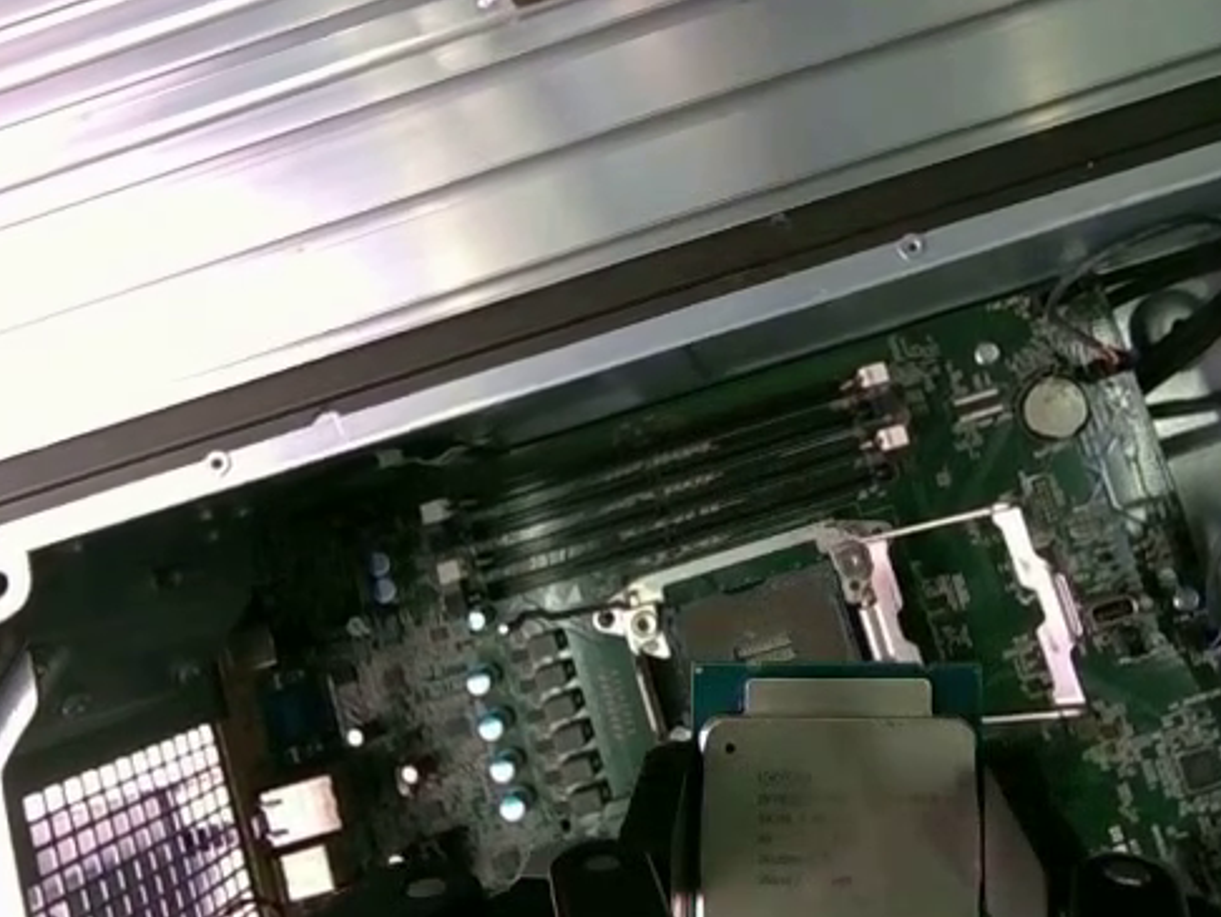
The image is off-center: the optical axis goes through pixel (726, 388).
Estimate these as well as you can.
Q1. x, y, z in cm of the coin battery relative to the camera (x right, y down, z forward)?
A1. 10.6, 0.7, 32.1

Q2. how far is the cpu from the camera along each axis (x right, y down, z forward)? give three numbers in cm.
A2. 1.5, 6.6, 14.3

